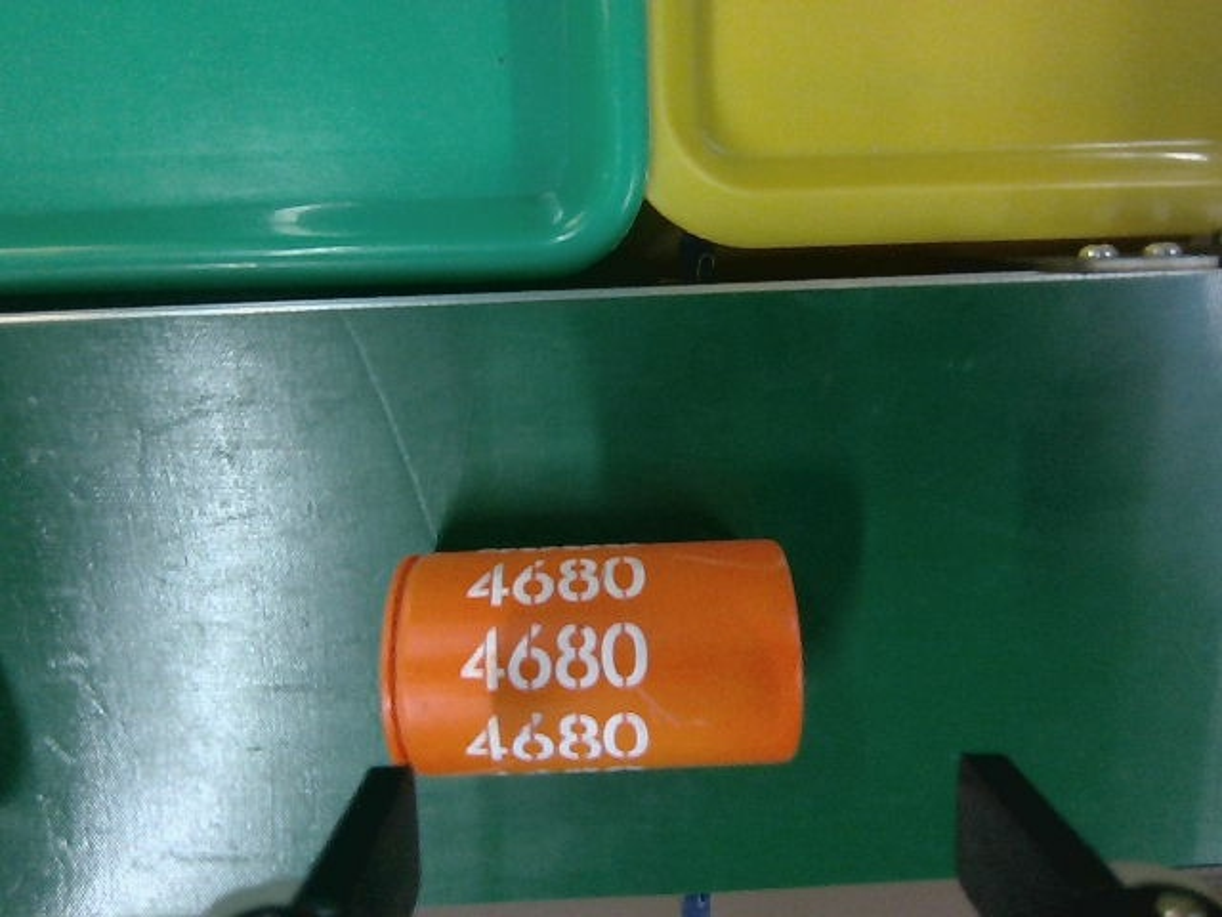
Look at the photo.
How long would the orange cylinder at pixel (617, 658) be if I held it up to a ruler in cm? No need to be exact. 8
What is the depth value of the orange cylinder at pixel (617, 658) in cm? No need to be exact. 17
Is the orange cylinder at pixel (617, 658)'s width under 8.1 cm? yes
